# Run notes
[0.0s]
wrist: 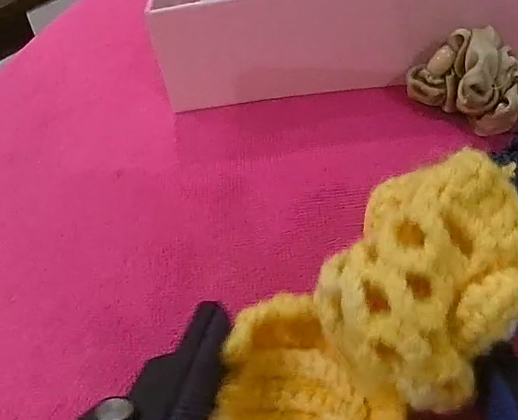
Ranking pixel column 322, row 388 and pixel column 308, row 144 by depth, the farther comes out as pixel column 308, row 144.
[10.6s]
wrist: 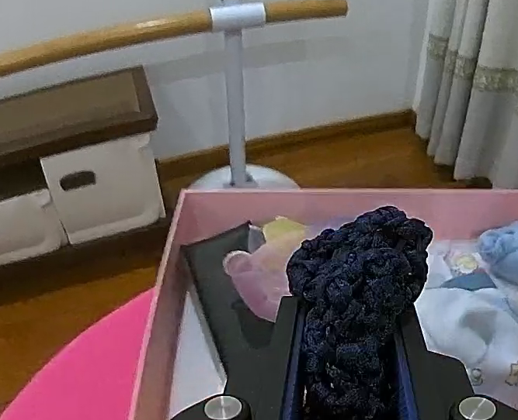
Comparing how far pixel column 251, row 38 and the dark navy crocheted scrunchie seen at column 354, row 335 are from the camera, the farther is pixel column 251, row 38.
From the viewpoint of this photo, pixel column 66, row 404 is 13 inches away.
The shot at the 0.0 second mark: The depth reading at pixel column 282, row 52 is 8 inches.
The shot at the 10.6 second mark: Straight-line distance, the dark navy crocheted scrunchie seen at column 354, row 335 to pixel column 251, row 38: 61 inches.
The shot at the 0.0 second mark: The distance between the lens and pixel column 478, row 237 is 4 inches.
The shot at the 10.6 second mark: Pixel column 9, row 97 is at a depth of 54 inches.
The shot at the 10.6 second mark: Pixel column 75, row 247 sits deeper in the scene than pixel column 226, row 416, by 53 inches.
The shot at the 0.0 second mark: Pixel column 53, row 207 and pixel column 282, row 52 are 4 inches apart.
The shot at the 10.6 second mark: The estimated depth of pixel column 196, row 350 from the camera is 14 inches.
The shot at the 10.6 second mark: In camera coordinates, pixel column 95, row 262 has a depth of 59 inches.
